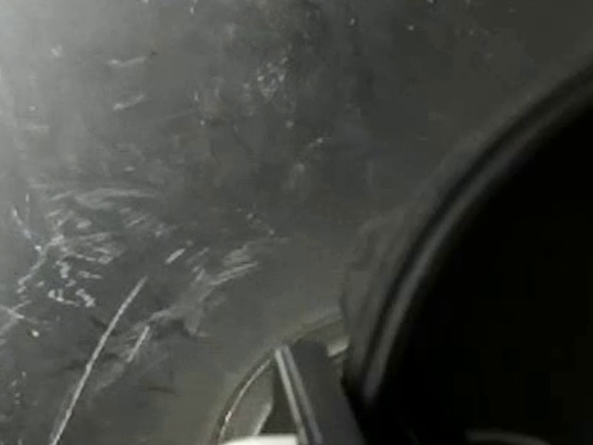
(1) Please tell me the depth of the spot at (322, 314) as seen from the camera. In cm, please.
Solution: 31.9 centimeters
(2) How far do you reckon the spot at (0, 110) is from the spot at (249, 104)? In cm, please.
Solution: 6.6 centimeters
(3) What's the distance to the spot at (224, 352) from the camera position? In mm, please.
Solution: 315 millimeters
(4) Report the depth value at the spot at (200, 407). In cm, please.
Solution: 31.8 centimeters
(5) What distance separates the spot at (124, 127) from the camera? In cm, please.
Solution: 29.6 centimeters
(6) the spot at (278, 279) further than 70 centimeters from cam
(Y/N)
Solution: N
